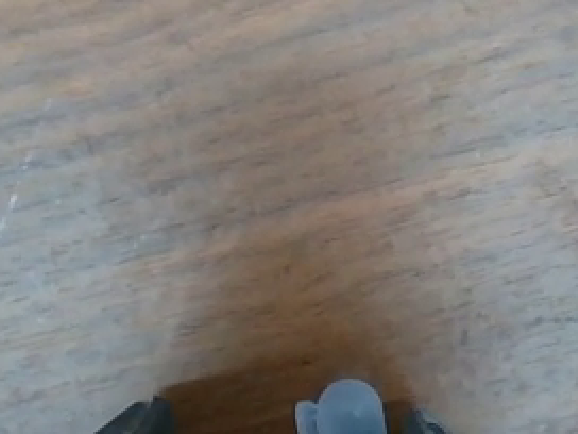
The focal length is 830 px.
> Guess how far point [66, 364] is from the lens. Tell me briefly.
Close to 15.1 cm.
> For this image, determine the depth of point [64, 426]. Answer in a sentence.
It's about 15.1 cm away.
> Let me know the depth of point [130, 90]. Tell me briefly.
Approximately 14.8 cm.
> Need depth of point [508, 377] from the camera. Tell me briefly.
14.6 cm from the camera.
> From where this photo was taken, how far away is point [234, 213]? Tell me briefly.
14.8 cm.
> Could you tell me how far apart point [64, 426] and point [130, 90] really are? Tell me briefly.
About 6.2 cm.
